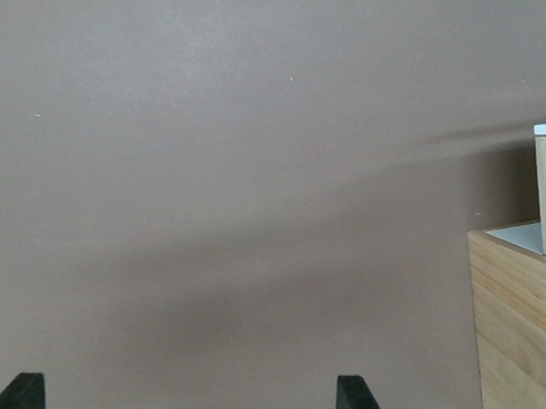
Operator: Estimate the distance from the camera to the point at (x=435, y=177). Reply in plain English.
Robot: The distance from the camera to the point at (x=435, y=177) is 59.4 cm.
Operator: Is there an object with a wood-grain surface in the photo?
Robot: Yes, an object with a light wood-grain surface is visible at the right edge.
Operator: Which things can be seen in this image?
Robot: A plain greyish-brown surface, a light wooden object with a pale item on it, and two dark gripper tips are in view.
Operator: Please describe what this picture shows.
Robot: The picture shows a mostly plain, greyish-brown surface with soft shadows across it, a partly visible light wooden object at the right, and two dark gripper tips at the bottom edge.
